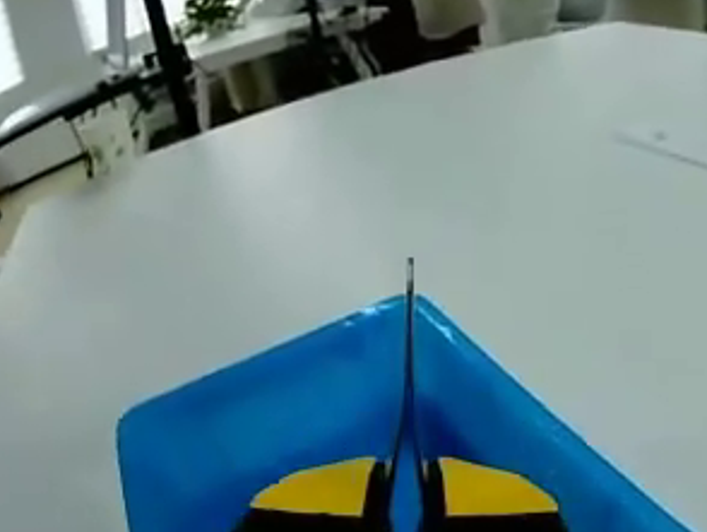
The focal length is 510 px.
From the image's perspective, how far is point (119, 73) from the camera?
631 mm

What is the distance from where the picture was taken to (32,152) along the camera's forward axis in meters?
3.564

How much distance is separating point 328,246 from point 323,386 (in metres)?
0.166

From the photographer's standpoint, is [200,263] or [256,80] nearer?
[200,263]

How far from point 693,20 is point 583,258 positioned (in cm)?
369.5

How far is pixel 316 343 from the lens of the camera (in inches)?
7.23

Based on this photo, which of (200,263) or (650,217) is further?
(200,263)

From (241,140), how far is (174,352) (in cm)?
39.0

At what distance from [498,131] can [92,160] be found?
1.572ft

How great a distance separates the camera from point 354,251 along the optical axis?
0.331 meters

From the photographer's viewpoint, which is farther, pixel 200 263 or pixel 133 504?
pixel 200 263

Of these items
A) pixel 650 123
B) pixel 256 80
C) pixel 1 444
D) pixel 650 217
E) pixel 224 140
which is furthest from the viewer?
pixel 256 80

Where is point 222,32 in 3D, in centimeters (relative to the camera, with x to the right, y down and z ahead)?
(-78.6, -132.4, 264.8)

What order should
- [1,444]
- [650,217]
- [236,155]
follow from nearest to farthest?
1. [1,444]
2. [650,217]
3. [236,155]

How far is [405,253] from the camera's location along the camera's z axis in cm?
31.6

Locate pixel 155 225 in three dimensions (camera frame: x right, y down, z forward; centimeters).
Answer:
(-18.2, -3.4, 43.9)

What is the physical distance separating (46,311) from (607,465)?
0.384 m

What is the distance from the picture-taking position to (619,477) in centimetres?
10.6

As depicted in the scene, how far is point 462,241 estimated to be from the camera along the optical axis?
0.314 m

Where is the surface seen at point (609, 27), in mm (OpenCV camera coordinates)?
(514, -475, 848)

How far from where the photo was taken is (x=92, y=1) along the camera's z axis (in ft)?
10.742

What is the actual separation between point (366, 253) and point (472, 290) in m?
0.081

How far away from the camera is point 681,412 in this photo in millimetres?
170
